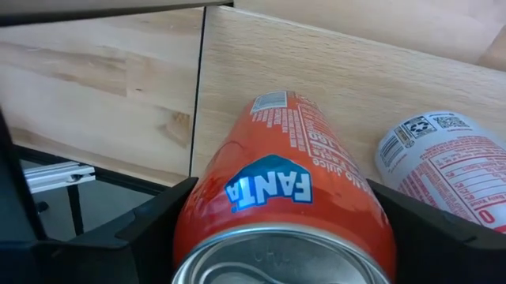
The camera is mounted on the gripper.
Q1. how far r the fingers from the orange Fanta aluminium can
(Unit: m) Answer in a sentence.
A1. Distance is 0.055 meters.

